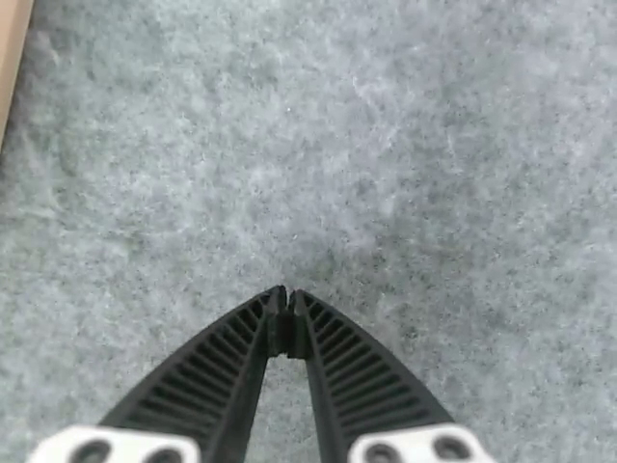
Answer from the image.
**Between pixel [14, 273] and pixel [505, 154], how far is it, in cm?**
Roughly 18.3 cm.

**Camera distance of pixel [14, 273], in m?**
Around 0.148 m.

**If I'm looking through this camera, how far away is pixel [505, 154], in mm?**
Roughly 171 mm from the viewpoint.

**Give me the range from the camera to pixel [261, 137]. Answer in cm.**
Roughly 16.1 cm from the viewpoint.

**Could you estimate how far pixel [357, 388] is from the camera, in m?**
Looks like 0.090 m.

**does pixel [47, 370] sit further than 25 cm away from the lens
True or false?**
False.

